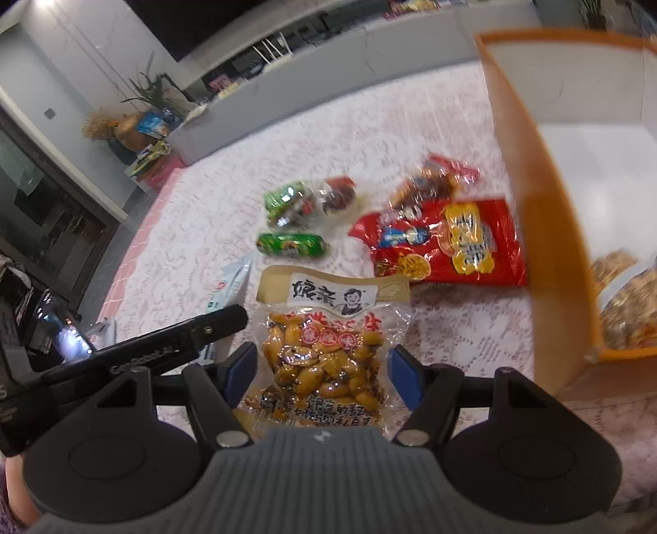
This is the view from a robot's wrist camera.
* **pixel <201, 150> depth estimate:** 194.0 cm
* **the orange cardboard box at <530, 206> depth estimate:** 16.5 cm
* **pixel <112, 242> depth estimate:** 224.8 cm
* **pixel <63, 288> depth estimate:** 200.3 cm
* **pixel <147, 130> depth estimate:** 183.2 cm
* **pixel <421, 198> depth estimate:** 25.8 cm
